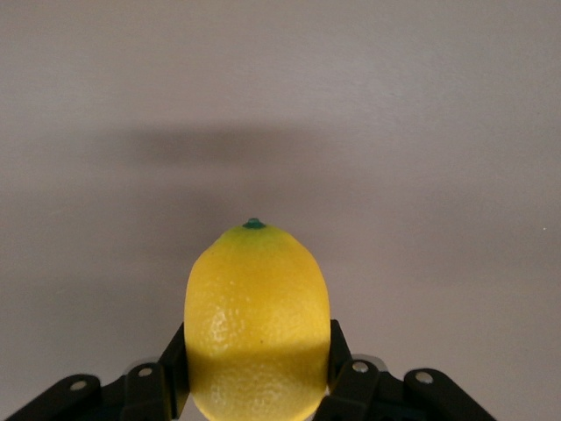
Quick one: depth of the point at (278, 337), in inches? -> 4.6 inches.
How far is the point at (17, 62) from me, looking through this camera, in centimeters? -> 27.2 centimeters.
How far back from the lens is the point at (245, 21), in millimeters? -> 256 millimeters.
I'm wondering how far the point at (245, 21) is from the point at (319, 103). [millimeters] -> 83 millimeters.
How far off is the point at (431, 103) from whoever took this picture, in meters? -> 0.267 meters.
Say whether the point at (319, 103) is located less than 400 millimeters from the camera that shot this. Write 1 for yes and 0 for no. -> 1
